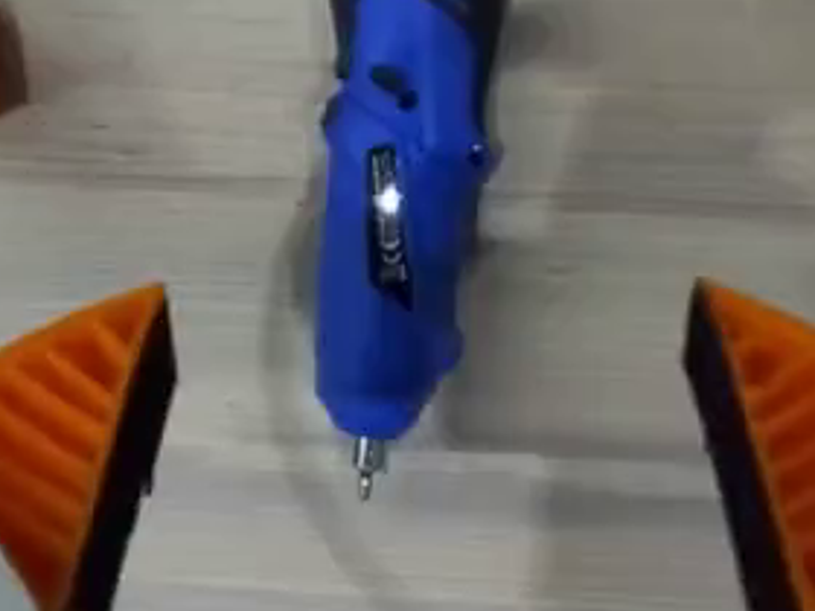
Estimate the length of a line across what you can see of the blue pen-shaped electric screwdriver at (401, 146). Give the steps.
Actual size ~ 5.4 cm
Opposite edges: (326, 142), (494, 152)
Size in pixels = sqrt((494 - 326)**2 + (152 - 142)**2) = 168 px
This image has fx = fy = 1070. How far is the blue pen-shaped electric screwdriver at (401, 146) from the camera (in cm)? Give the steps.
Depth = focal length * actual size / size in pixels = 1070 * 5.4 / 168 = 34.4 cm
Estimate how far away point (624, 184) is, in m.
0.369
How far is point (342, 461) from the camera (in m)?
0.386
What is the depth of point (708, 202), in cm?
36.8
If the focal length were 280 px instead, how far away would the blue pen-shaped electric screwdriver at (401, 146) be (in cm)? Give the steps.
Depth = focal length * actual size / size in pixels = 280 * 5.4 / 168 = 9.0 cm
